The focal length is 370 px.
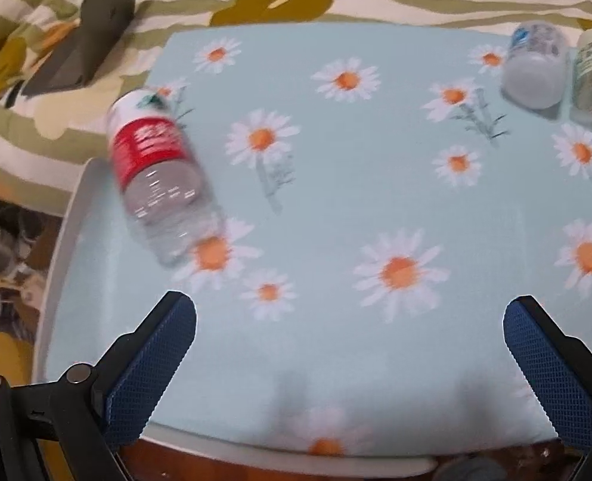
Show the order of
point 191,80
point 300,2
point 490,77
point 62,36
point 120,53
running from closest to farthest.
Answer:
point 490,77 < point 191,80 < point 300,2 < point 120,53 < point 62,36

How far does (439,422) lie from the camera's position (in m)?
0.199

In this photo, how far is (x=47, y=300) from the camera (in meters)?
0.228

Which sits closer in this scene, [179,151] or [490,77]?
[179,151]

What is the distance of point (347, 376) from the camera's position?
0.221 m

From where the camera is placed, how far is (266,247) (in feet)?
0.858

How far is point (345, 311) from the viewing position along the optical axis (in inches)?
9.32

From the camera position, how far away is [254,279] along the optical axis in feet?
0.833

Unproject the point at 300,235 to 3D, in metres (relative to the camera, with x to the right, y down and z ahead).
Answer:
(0.003, -0.004, 0.261)

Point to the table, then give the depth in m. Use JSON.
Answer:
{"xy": [354, 196], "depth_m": 0.265}

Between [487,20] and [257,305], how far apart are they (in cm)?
61.7

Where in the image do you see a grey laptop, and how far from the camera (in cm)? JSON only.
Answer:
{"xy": [97, 24], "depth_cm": 57.6}

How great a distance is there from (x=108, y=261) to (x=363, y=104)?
248 mm

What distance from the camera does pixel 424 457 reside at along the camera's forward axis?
19.2 cm

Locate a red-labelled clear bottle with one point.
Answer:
[152, 166]

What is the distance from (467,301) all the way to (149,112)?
10.51 inches

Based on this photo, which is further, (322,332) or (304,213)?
(304,213)

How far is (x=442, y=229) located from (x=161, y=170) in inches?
7.82

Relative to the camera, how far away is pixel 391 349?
0.223 metres

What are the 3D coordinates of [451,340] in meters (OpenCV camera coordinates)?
(0.098, 0.067, 0.219)
